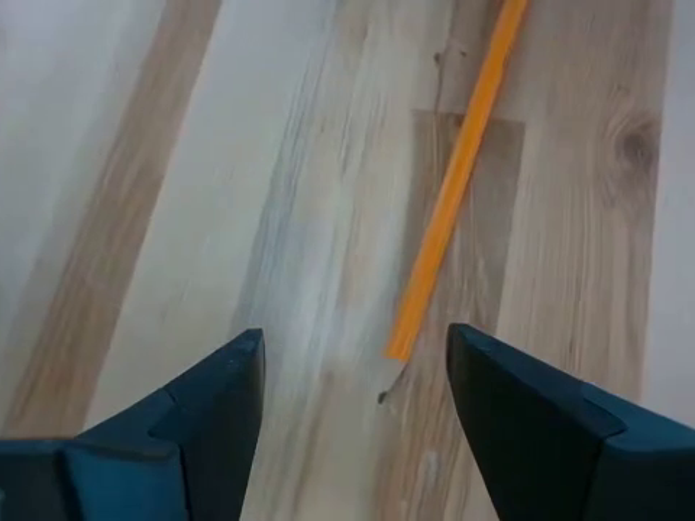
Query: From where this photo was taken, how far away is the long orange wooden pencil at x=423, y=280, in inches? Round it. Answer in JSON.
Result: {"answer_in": 6}
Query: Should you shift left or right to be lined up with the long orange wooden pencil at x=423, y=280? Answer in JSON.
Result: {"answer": "right"}
